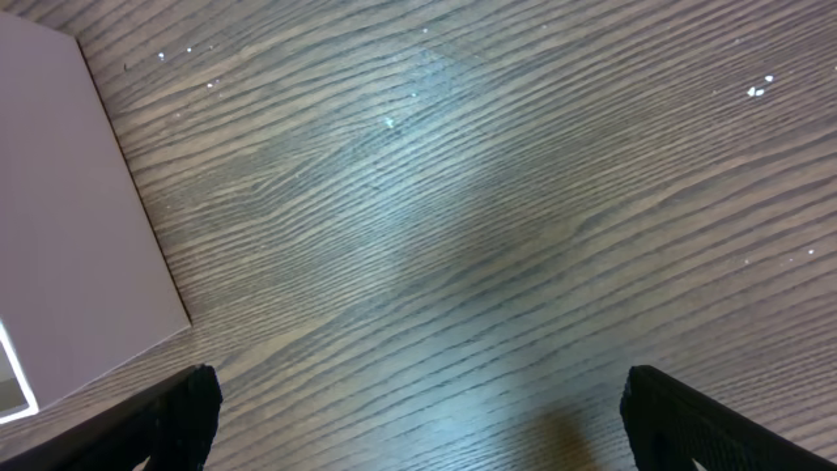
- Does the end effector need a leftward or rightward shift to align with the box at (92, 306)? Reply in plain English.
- Easy: left.
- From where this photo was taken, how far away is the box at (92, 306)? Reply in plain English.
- Maybe 7.9 in.
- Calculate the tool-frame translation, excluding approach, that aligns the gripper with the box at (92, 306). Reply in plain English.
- The gripper should go 6.1 in to the left and 1.7 in down.
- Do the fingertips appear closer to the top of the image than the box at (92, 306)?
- No.
